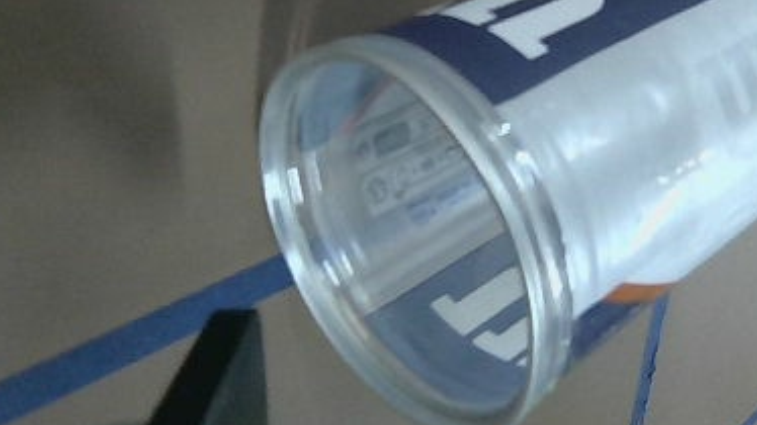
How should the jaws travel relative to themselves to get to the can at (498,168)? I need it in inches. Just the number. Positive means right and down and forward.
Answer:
-0.3, -1.1, -0.2
